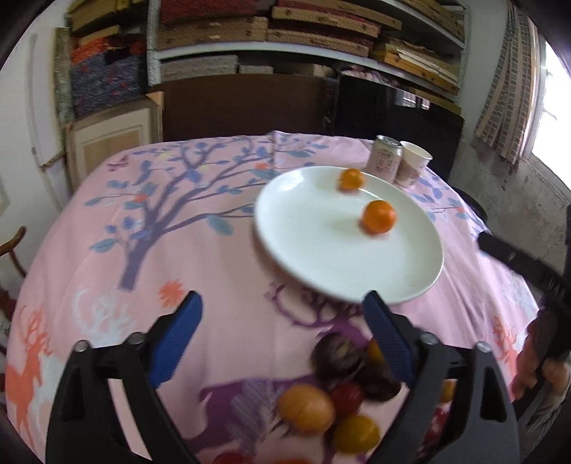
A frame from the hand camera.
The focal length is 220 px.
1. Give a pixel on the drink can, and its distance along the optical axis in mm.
(386, 159), 362 mm
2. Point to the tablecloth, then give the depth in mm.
(214, 250), 248 mm
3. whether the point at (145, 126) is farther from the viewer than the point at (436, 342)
yes
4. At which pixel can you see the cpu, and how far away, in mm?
not found
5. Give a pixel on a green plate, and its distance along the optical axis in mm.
can't see any green plate
